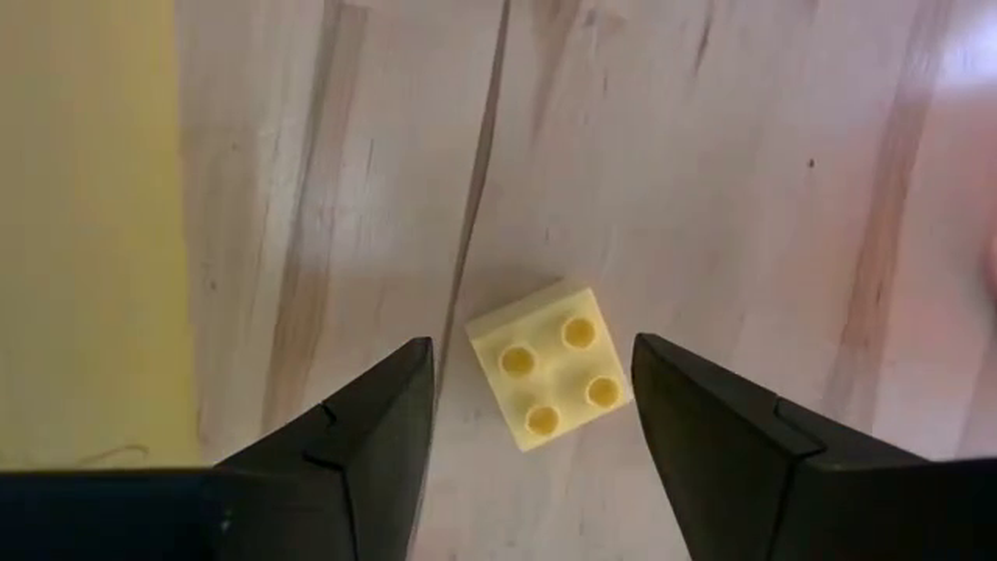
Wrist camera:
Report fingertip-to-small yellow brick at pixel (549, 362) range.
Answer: about 16 millimetres
